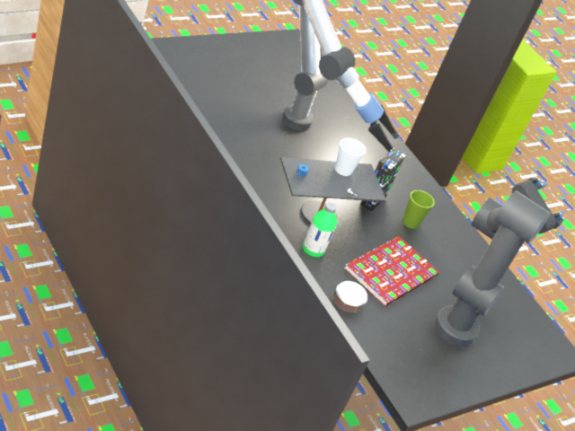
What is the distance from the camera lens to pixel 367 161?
3.156 meters

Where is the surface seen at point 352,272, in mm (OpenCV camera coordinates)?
(176, 154, 2752)

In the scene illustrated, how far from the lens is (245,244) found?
2.352 metres

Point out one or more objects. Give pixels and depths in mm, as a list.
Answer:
- box [385, 174]: 2888 mm
- cup [417, 208]: 2914 mm

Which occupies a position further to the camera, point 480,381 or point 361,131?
point 361,131

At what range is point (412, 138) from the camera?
14.652ft

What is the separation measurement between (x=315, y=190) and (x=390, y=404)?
62.1 cm

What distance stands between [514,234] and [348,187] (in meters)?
0.533

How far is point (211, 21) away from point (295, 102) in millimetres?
1827

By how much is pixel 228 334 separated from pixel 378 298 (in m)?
0.452

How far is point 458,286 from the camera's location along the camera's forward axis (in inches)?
101.74

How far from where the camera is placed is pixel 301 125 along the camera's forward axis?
314.9cm

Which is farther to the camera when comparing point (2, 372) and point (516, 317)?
point (2, 372)

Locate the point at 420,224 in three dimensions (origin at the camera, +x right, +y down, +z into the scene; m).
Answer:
(0.387, 0.025, 2.972)

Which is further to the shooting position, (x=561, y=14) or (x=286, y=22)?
(x=561, y=14)

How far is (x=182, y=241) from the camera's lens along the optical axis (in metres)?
2.627

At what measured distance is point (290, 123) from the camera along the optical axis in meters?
3.151

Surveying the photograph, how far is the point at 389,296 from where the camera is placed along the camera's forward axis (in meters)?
2.712
